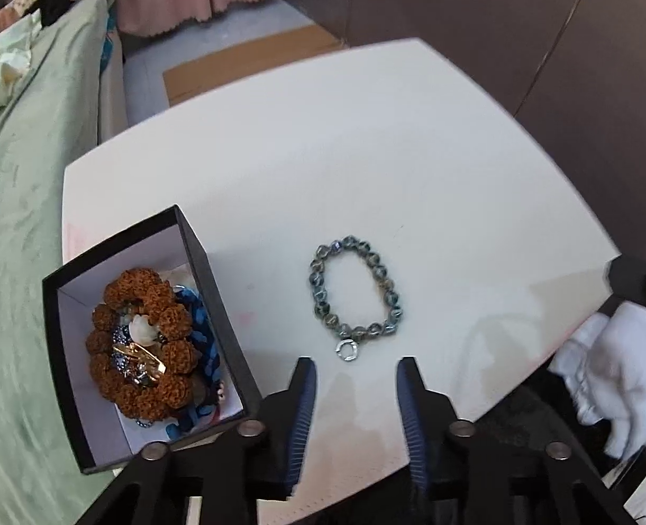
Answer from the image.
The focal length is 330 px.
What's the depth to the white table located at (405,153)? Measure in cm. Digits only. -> 25.0
